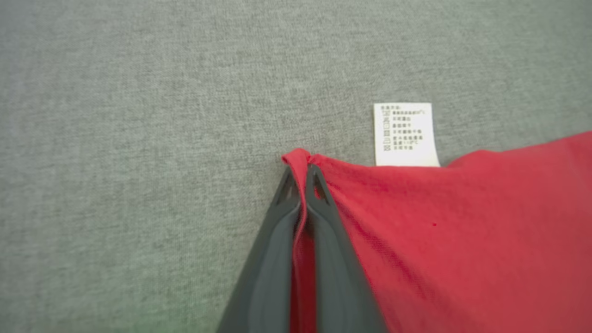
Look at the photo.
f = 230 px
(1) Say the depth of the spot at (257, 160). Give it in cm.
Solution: About 8.9 cm
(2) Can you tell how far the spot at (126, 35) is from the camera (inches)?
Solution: About 4.1 in
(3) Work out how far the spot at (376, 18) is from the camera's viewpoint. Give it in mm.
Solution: About 122 mm
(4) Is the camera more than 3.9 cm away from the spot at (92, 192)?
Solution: Yes
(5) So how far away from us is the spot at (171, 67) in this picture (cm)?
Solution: About 10.0 cm
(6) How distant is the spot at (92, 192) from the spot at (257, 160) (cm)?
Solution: About 6.2 cm
